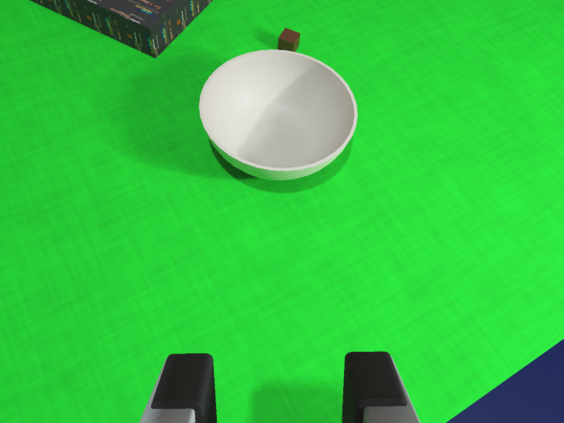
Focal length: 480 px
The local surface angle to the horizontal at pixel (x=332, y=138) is 53 deg.
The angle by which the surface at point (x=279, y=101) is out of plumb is 50 deg.
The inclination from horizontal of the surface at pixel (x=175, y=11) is 89 deg.
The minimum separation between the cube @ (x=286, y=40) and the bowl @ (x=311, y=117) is 6.4 cm.
